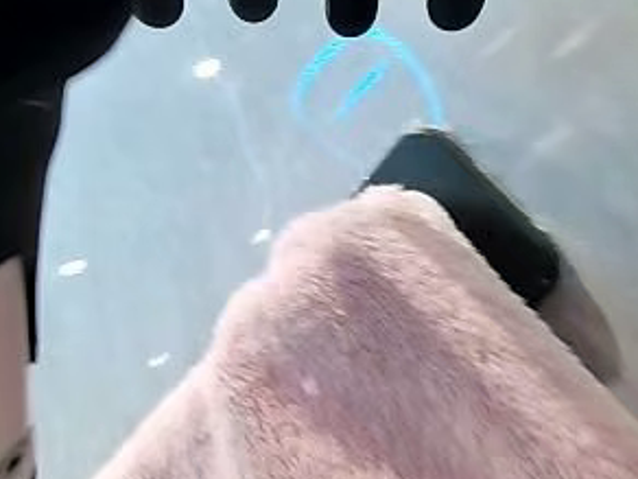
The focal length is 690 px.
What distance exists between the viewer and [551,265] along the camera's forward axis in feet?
0.786

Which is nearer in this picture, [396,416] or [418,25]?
[396,416]

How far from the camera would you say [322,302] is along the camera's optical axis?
0.754 ft

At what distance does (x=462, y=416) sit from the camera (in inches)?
8.22

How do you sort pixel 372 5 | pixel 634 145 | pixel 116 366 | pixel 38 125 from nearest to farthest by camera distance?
pixel 38 125 < pixel 372 5 < pixel 634 145 < pixel 116 366

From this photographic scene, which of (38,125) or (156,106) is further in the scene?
(156,106)

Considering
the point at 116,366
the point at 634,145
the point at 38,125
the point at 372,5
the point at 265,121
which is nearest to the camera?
the point at 38,125

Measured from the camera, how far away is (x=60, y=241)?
1.511 ft

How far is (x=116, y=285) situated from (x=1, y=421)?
358 mm

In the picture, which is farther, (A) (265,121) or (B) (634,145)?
(A) (265,121)

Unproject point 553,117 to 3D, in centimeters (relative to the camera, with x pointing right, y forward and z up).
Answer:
(8.6, 25.4, 4.5)

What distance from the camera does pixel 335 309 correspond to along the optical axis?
228 millimetres

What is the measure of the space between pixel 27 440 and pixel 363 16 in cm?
14.5

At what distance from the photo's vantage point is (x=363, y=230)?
0.743 ft

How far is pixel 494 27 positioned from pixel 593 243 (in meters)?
0.090

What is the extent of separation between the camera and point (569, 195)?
0.251 metres

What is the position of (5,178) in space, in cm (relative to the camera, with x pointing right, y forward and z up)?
(-2.8, 6.0, 0.5)

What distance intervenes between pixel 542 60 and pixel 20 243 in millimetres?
229

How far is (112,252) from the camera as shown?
42.4 centimetres

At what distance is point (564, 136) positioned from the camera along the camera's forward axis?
252 mm

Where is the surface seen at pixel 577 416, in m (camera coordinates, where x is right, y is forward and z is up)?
(0.069, 0.194, -0.047)

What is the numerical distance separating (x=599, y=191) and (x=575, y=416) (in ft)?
0.288

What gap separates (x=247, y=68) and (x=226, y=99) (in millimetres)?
21
